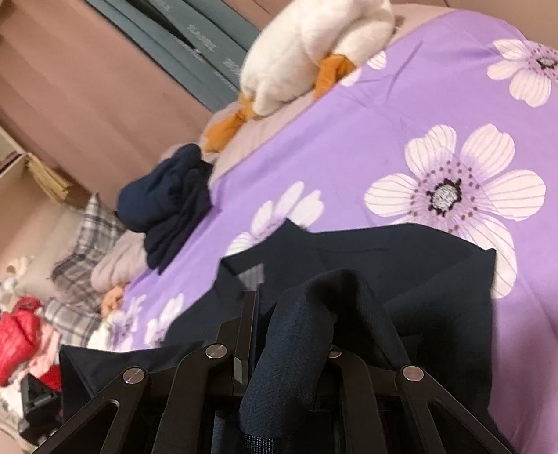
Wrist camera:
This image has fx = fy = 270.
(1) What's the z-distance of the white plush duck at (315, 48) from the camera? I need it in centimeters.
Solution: Around 48.3 cm.
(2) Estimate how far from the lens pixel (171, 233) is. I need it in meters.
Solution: 0.670 m or so.
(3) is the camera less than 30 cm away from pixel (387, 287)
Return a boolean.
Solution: True
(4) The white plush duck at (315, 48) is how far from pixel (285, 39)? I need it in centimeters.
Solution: Straight line: 7.2 cm.
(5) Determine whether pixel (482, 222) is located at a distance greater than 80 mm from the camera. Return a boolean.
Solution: True
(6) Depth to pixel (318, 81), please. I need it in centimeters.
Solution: It's roughly 51.7 cm from the lens.
